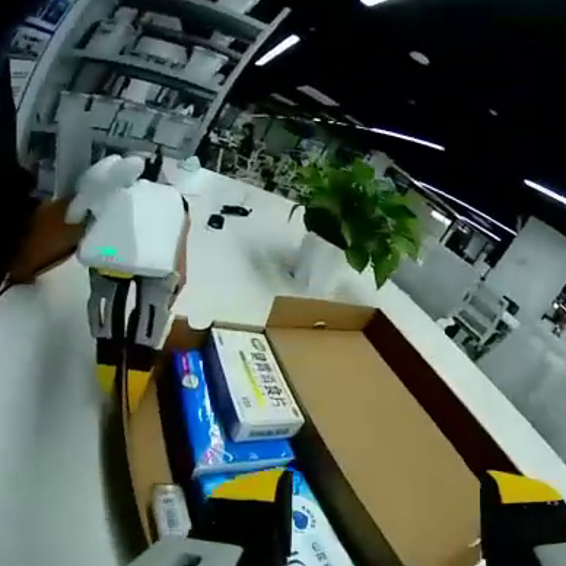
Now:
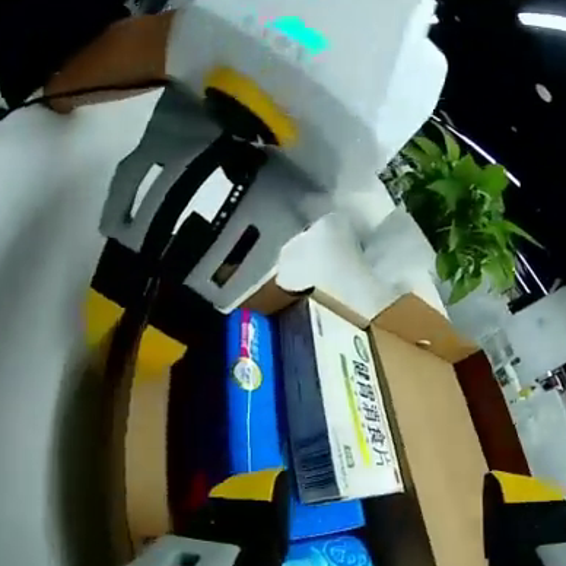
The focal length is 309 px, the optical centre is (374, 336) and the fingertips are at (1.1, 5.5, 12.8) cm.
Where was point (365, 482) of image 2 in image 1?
[261, 414]
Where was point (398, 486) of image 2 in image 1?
[298, 418]
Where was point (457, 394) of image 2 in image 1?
[369, 352]
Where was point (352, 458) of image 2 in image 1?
[249, 403]
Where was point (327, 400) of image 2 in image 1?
[229, 379]
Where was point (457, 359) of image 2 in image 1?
[362, 326]
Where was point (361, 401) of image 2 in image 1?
[258, 373]
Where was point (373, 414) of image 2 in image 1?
[270, 378]
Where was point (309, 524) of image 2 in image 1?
[243, 455]
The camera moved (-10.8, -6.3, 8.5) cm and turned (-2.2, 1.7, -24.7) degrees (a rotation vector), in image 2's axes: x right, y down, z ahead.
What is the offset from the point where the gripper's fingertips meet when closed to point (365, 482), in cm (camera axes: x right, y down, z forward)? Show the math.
Same point in image 1: (261, 414)
Lens distortion: too large to triangulate
Depth by eye ≈ 14.4 cm
Right of the camera ≈ -0.5 cm
Down from the camera ≈ 7.4 cm
Offset = (right, down, depth) - fingertips = (-0.5, 7.4, 14.4) - (1.1, 5.5, 12.8) = (-1.6, 1.9, 1.6) cm
If I closed now, would that point be between the fingertips? no
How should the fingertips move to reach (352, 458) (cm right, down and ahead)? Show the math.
Same point in image 1: (249, 403)
Lens distortion: too large to triangulate
Depth by eye ≈ 14.5 cm
Right of the camera ≈ -1.1 cm
Down from the camera ≈ 6.1 cm
Offset = (right, down, depth) - fingertips = (-1.1, 6.1, 14.5) - (1.1, 5.5, 12.8) = (-2.2, 0.6, 1.7) cm
If I closed now, would that point be between the fingertips? no
